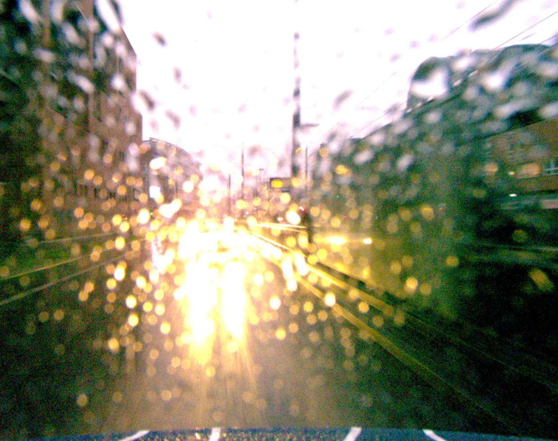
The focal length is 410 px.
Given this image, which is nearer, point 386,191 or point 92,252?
point 386,191

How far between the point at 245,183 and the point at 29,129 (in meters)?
25.6

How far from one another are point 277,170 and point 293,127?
3.73m

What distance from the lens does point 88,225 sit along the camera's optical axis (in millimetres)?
29945

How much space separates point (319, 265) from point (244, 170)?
116 feet

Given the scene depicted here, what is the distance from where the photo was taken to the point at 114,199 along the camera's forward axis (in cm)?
3742

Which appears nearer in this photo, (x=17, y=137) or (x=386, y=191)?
(x=386, y=191)

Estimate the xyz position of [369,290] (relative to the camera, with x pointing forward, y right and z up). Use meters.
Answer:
(7.41, 1.48, -1.20)

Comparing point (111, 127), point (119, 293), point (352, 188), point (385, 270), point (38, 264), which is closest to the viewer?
point (385, 270)

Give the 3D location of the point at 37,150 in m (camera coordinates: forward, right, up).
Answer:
(22.04, -14.05, 4.08)

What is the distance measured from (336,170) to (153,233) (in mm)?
33613

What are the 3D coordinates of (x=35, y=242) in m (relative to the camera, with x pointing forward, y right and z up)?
(21.63, -13.88, -1.26)

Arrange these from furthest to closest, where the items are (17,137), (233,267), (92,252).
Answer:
(17,137), (92,252), (233,267)

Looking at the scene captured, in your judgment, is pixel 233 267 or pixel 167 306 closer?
pixel 167 306

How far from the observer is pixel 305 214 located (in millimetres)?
13949

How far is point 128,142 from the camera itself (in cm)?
4290

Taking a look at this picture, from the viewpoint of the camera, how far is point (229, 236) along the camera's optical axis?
17.9 metres

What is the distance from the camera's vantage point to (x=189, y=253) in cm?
1810

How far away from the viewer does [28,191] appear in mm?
21996

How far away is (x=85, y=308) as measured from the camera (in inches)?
294

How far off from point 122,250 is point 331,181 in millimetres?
23286

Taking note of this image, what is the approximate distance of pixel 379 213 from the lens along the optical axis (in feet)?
22.8

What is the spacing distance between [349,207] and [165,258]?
10.6 m
